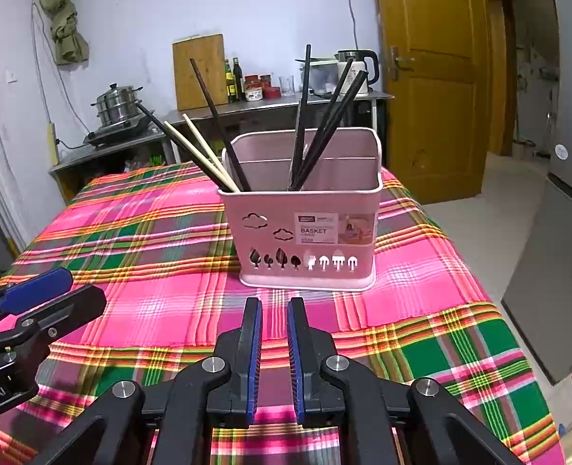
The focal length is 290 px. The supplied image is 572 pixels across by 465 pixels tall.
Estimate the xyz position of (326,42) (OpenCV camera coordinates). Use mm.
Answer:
(260, -1140, 1479)

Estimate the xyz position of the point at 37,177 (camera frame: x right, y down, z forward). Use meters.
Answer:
(-1.259, -0.286, 1.069)

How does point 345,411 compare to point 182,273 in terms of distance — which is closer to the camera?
point 345,411

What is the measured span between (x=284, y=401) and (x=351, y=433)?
6.43 inches

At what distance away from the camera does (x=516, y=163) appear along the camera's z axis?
233.7 cm

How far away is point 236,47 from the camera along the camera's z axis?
144.2 cm

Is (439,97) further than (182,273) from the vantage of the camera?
Yes

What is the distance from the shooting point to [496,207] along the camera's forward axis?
166.8 centimetres

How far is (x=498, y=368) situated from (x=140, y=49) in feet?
6.519

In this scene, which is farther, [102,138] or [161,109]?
[161,109]

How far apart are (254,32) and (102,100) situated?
935 mm

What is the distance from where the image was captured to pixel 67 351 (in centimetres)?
23.5

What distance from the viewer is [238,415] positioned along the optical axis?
0.063 metres

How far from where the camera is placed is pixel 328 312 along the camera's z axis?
0.868ft

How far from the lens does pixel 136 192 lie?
0.579m

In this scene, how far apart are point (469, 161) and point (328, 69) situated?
1.104m

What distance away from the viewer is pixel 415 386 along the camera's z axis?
6.7 centimetres

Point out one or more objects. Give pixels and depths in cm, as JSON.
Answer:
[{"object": "pink plastic utensil basket", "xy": [305, 231], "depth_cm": 26.3}]
